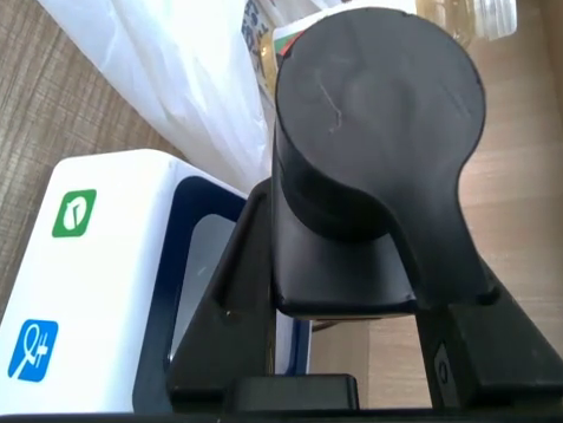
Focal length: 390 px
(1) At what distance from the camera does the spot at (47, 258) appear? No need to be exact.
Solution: 0.14m
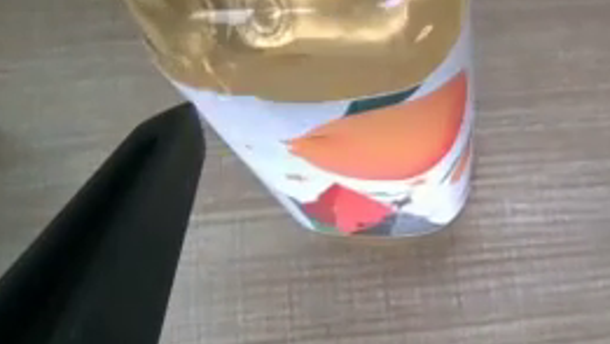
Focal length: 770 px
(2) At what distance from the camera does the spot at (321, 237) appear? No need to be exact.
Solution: 0.28m
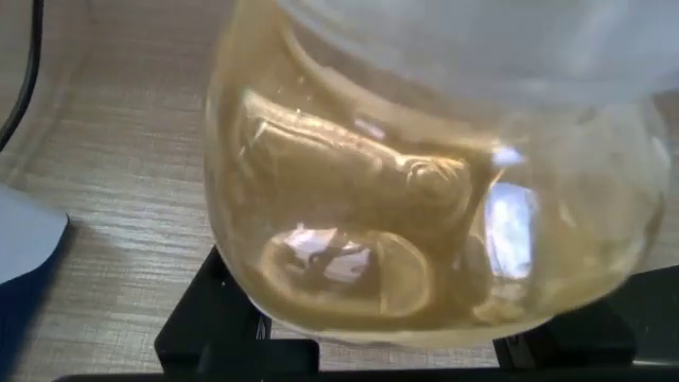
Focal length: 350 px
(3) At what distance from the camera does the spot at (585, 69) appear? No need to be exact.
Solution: 0.22m
